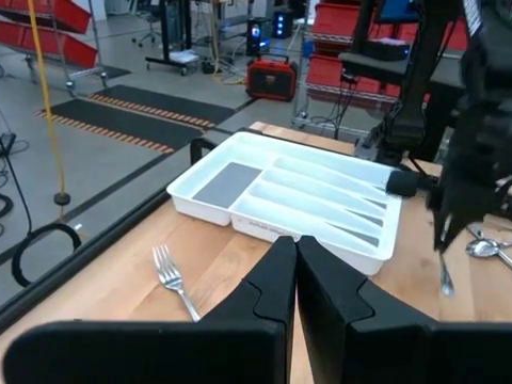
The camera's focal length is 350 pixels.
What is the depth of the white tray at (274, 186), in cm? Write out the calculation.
Real span ~ 39.6 cm
Opposite edges: (200, 161), (397, 227)
Span in pixels = sqrt((397 - 200)**2 + (227 - 161)**2) = 208 px
Depth = focal length * real span / span in pixels = 350 * 39.6 / 208 = 66.6 cm
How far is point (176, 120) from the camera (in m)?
3.039
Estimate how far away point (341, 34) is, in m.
2.348
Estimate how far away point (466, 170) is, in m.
0.418
